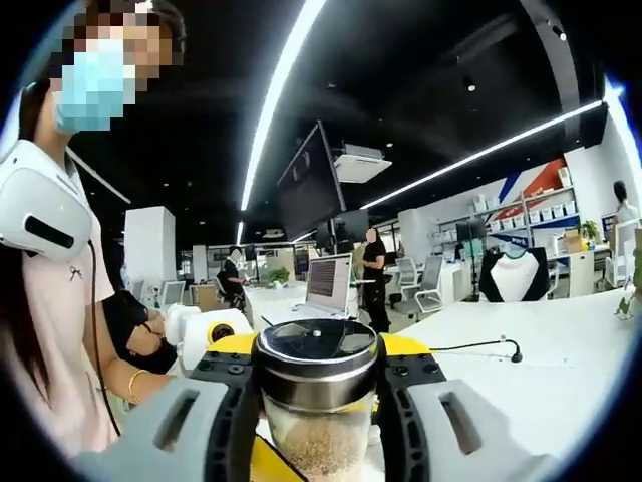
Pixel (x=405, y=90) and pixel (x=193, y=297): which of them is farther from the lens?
pixel (x=193, y=297)
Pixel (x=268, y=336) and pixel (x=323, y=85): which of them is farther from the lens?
pixel (x=323, y=85)
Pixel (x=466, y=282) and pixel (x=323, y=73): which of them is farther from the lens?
pixel (x=466, y=282)
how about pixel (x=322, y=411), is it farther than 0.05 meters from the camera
yes
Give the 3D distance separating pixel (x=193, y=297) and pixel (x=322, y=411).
6.2 meters
